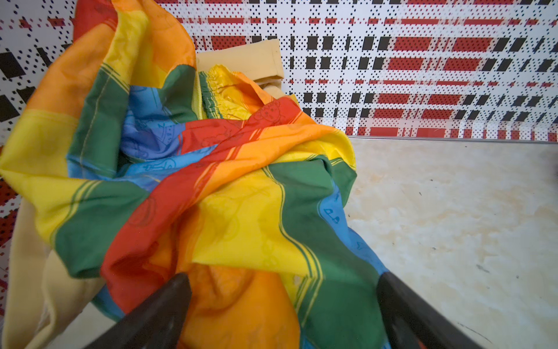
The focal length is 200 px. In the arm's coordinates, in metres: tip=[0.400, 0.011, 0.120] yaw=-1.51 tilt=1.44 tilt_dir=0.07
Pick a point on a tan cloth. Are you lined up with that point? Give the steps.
Tan cloth: at (49, 297)
Going straight down, the gripper lands at: (280, 286)
Offset right in the picture ≈ -0.103 m
Offset up in the picture ≈ -0.006 m
Picture right, in the arm's axes = (cos(yaw), sin(yaw)) = (cos(-1.51), sin(-1.51)) = (0.061, -0.998)
Picture up, in the arm's axes = (-sin(yaw), cos(yaw)) = (0.998, 0.061)
Move = offset right * picture right + offset up * picture up = -0.103 * (0.061, -0.998) + (-0.006) * (0.998, 0.061) = (-0.012, 0.102) m
New position = tip + move = (0.400, 0.011) + (-0.012, 0.102) = (0.388, 0.113) m
Distance to move = sqrt((-0.012)^2 + 0.102^2) = 0.103 m
Lined up (within 0.02 m)? 0.103 >= 0.02, so no
